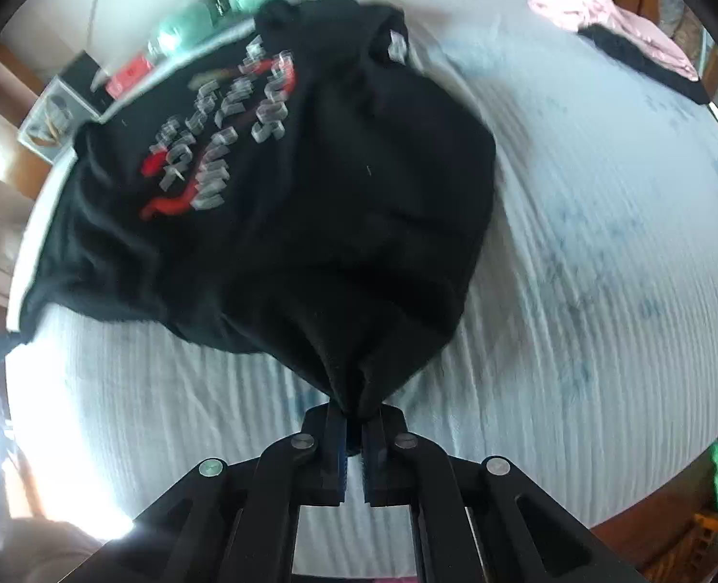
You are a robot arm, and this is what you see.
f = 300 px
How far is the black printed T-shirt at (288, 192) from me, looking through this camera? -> 160 mm
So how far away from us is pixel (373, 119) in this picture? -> 160 mm
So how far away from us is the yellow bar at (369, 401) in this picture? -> This photo doesn't show any yellow bar.
